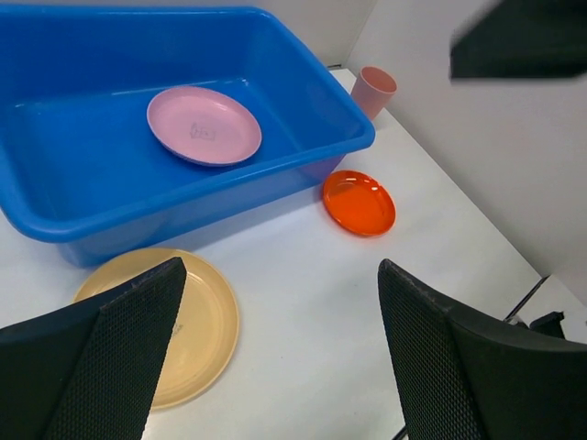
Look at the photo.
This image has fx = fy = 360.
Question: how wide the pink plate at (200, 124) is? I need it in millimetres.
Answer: roughly 198 millimetres

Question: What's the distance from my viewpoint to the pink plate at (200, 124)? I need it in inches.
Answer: Roughly 25 inches from the viewpoint.

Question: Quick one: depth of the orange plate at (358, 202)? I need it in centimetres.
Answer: 70 centimetres.

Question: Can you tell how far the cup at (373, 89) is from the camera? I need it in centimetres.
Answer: 71 centimetres.

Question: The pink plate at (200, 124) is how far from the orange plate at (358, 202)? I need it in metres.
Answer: I get 0.33 metres.

